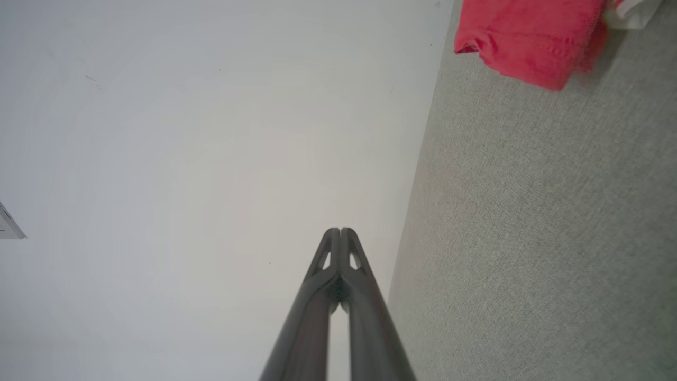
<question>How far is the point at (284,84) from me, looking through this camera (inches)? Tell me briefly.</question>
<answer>The camera is separated from the point at (284,84) by 21.6 in.</answer>
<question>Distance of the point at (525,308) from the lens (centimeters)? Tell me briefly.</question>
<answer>The range from the camera to the point at (525,308) is 16.7 cm.</answer>
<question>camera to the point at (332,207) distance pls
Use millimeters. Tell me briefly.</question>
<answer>The point at (332,207) appears at a camera distance of 705 mm.</answer>
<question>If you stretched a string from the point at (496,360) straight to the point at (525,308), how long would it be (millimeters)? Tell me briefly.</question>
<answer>The Euclidean distance from the point at (496,360) to the point at (525,308) measures 59 mm.</answer>
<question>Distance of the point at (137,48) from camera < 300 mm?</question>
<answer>nope</answer>
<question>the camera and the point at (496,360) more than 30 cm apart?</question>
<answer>nope</answer>
